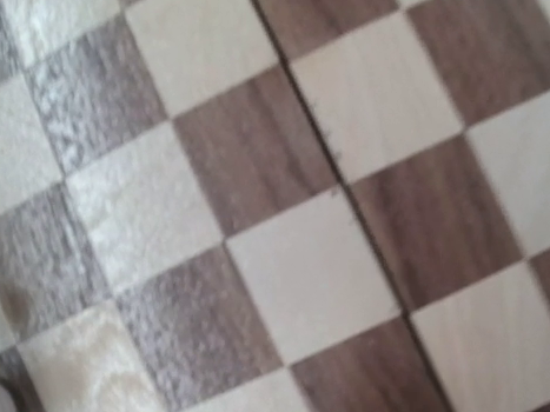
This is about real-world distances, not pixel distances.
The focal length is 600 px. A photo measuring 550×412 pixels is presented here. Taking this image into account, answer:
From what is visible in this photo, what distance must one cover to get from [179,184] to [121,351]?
0.041m

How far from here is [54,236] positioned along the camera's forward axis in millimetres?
140

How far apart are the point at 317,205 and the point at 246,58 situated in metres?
0.037

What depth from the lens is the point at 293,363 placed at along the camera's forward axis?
12.8cm

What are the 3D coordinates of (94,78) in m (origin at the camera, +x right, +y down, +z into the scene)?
(-0.043, -0.031, 0.140)

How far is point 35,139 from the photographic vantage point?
14.2 centimetres

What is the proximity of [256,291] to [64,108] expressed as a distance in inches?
2.52

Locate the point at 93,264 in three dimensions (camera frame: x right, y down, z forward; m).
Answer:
(-0.042, 0.013, 0.137)

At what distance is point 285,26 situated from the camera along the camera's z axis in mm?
133

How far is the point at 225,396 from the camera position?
13.0 cm

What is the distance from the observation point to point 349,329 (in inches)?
4.96

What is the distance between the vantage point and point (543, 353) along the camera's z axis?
119 millimetres

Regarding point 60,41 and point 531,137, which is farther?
point 60,41

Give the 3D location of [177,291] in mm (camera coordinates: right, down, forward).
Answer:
(-22, 19, 133)

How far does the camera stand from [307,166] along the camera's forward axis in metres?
0.130

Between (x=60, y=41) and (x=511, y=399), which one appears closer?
(x=511, y=399)

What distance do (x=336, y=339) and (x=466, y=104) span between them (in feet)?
0.191

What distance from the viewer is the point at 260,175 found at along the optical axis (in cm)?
13.2

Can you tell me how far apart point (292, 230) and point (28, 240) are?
0.213 ft
